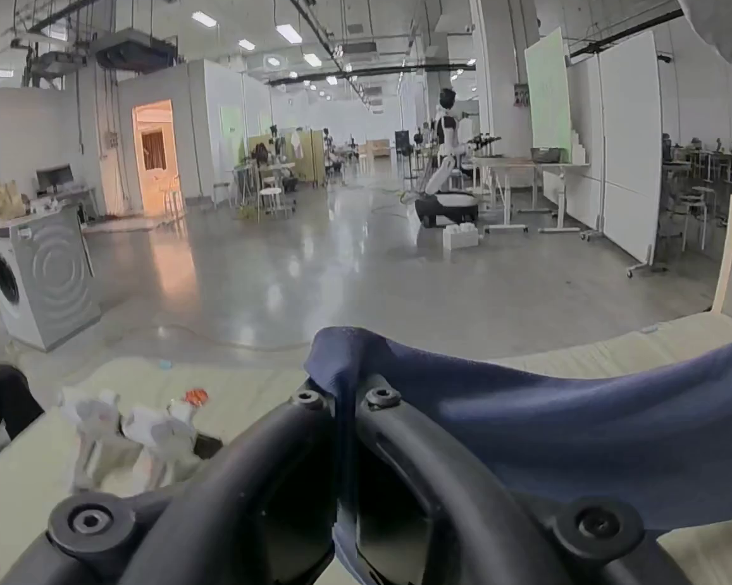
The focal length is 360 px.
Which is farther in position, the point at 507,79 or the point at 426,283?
the point at 507,79

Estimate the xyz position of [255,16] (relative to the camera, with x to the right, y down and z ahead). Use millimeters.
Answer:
(-2111, -5176, 5185)

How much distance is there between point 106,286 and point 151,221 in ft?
9.865

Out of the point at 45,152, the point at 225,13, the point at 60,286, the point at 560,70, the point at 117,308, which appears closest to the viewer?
the point at 60,286

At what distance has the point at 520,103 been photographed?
455.0 centimetres

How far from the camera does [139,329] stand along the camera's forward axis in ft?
6.864

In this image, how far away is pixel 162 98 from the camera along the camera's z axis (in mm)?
5316

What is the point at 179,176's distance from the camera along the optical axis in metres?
5.967

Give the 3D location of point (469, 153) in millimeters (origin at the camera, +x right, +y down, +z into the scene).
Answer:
(1170, -1500, 3673)

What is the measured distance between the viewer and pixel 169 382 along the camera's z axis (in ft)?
2.804

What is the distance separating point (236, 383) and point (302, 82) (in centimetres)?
673.3

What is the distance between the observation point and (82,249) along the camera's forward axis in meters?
1.900

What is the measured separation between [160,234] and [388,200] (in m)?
3.473

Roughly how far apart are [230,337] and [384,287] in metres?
1.125

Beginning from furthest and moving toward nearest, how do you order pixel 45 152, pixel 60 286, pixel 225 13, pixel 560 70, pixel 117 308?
1. pixel 225 13
2. pixel 45 152
3. pixel 560 70
4. pixel 117 308
5. pixel 60 286

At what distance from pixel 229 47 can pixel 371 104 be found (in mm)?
3271

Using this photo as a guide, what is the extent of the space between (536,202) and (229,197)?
5147 millimetres

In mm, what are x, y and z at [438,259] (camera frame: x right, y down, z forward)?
(621, -272, 3043)

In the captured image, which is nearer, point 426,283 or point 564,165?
point 426,283

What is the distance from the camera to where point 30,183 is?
4191 mm

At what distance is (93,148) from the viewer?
5016 millimetres

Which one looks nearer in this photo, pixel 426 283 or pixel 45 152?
pixel 426 283

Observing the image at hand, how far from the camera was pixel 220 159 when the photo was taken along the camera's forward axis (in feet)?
19.434
